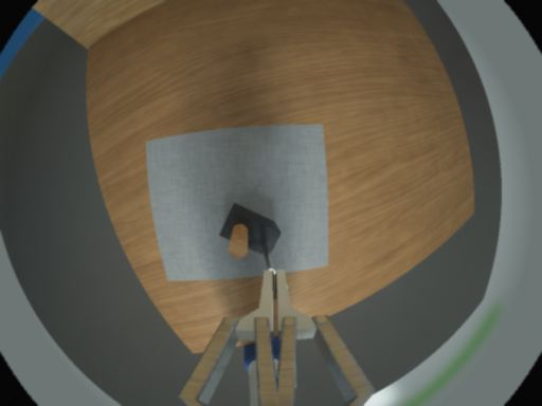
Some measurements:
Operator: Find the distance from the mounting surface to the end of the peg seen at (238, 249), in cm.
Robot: 5.8 centimetres
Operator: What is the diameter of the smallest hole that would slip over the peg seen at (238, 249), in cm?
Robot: 1.7 centimetres
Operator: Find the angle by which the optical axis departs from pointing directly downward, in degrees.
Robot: 11°
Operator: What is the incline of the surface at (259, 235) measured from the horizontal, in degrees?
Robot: 0°
